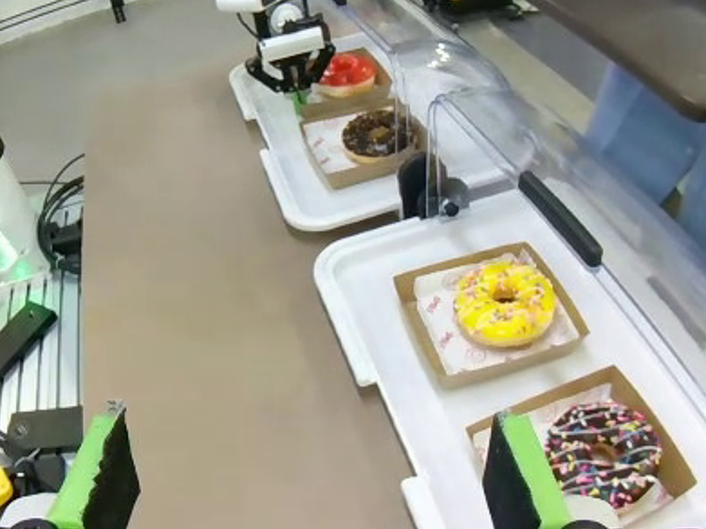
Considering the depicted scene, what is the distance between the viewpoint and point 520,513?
111 mm

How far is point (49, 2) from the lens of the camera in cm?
372.8

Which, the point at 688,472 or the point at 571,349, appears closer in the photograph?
the point at 688,472

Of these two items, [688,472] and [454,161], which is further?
[454,161]

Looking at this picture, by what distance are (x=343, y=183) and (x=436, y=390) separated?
30.0cm

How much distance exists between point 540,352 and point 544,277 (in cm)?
8.2

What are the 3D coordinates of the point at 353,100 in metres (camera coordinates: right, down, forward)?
(0.003, -0.226, 0.884)

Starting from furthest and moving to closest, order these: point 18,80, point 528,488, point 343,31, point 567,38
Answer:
point 18,80, point 567,38, point 343,31, point 528,488

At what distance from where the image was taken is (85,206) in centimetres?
82.7

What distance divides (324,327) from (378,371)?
80 millimetres

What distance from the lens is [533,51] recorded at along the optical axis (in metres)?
2.799

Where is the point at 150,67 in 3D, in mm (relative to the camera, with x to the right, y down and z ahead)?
(-998, -988, 3059)

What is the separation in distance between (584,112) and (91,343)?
2205 millimetres

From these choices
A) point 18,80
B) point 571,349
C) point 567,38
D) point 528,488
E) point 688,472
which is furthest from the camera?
point 18,80

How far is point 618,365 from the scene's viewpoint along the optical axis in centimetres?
54.4

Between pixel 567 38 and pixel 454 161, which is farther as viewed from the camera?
pixel 567 38

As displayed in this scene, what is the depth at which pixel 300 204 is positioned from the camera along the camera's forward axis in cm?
75.5

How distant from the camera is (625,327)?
572 mm

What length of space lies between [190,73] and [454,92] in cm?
65.1

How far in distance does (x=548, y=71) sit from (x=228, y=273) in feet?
7.659

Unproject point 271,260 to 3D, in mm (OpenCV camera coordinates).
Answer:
(-88, -4, 708)

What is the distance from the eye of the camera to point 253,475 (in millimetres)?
521

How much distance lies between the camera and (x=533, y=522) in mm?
104
